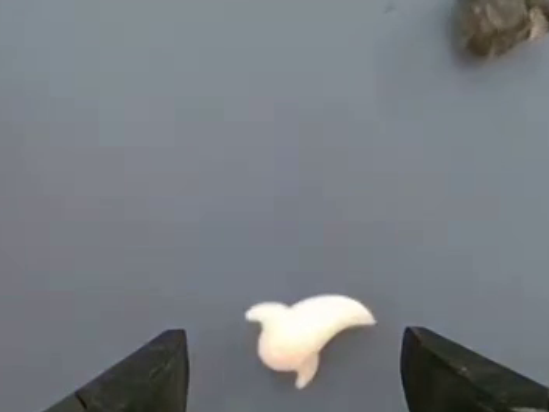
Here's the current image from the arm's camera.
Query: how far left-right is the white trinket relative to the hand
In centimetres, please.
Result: 0.6 cm right
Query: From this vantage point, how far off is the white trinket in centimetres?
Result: 13.6 cm
